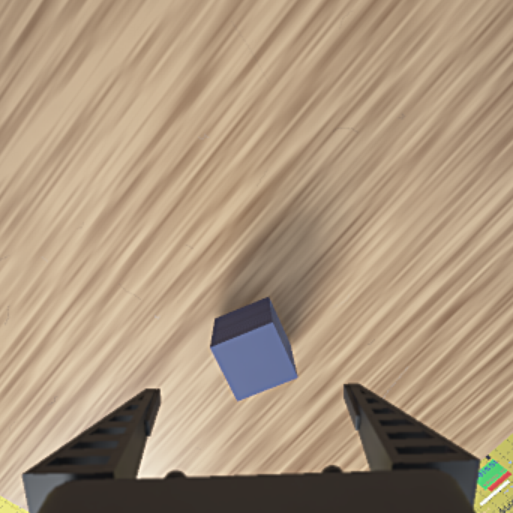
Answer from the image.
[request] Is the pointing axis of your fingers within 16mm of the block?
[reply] no
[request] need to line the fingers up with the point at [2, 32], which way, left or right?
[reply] left
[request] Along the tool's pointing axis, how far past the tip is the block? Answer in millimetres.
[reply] ~79mm
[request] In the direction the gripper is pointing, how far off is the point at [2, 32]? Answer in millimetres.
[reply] ~112mm
